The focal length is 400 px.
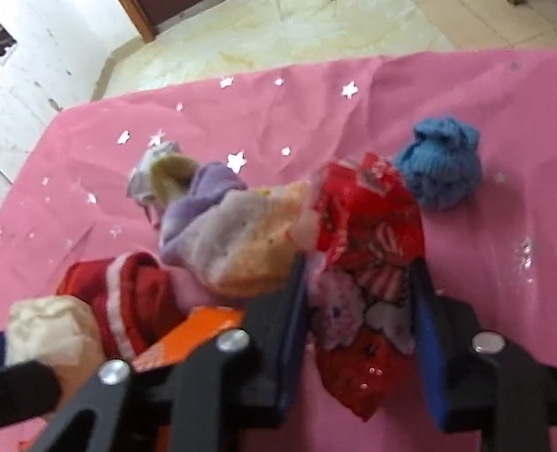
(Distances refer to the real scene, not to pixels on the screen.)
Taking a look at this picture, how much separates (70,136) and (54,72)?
197.4 centimetres

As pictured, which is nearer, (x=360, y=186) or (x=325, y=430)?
(x=360, y=186)

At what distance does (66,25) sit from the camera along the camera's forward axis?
1.964 metres

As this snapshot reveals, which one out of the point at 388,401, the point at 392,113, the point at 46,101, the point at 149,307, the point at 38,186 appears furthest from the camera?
the point at 46,101

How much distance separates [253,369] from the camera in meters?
0.080

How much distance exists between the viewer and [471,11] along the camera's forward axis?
4.210 feet

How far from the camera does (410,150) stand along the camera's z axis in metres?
0.137

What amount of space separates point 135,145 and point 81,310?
15.1 cm

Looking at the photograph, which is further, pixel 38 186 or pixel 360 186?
pixel 38 186

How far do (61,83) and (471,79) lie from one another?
225.3 cm

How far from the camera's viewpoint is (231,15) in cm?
205.4

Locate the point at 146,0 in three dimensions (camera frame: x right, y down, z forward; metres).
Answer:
(-0.939, -1.410, 2.190)

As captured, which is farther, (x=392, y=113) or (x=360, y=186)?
(x=392, y=113)

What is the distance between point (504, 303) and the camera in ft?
0.385

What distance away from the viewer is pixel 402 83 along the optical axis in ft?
0.612

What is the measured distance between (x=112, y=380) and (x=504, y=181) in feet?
0.489

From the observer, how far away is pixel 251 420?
75 mm

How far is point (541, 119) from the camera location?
14.2 centimetres

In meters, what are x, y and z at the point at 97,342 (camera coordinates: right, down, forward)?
(-0.068, 0.043, 0.130)

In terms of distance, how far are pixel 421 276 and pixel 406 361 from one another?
0.028 metres

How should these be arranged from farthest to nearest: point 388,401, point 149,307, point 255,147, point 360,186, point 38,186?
point 38,186, point 255,147, point 149,307, point 388,401, point 360,186

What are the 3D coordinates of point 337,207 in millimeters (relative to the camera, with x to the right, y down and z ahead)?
(15, -5, 98)

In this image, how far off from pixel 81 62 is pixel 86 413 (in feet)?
8.384
